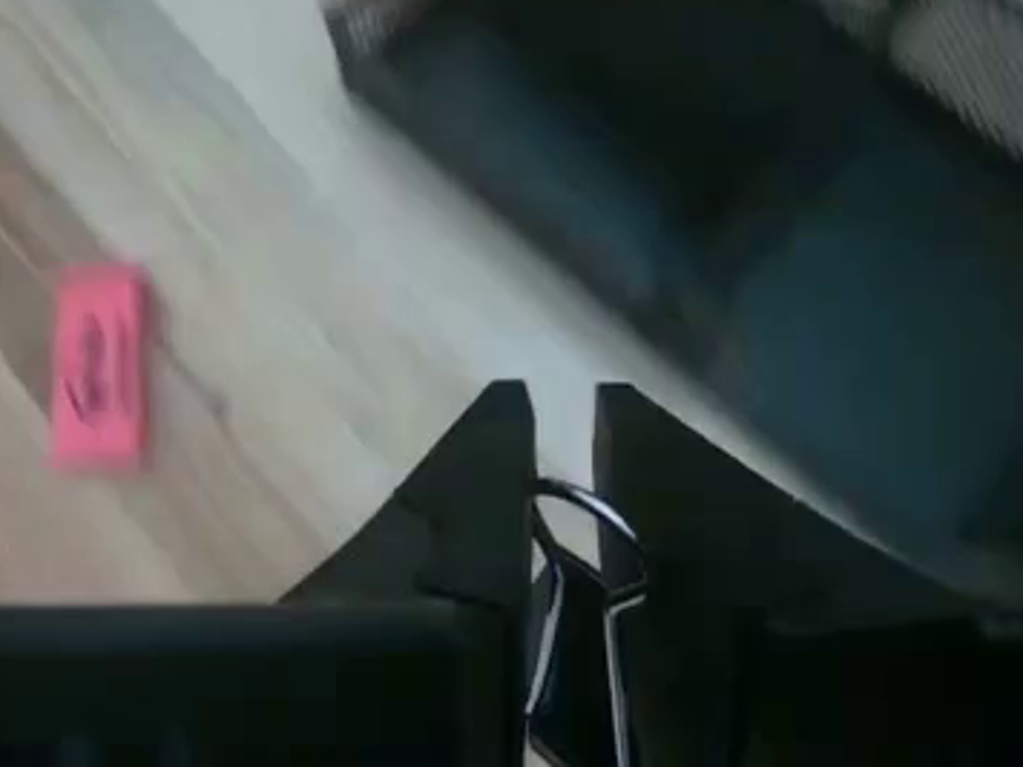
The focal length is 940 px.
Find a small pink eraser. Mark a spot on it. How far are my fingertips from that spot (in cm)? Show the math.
Where the fingertips would meet: at (567, 414), depth ≈ 10.9 cm
Small pink eraser: at (102, 326), depth ≈ 22.9 cm
Ahead = object depth − fingertip depth = 22.9 − 10.9 = 12.0 cm
Right of the fingertips ≈ -10.3 cm
Down from the fingertips ≈ -0.1 cm
Distance = √(ahead² + right² + down²) = √(12.0² + (-10.3)² + (-0.1)²) = 15.8 cm
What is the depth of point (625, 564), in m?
0.088
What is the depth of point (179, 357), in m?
0.233
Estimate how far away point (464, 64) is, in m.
0.254
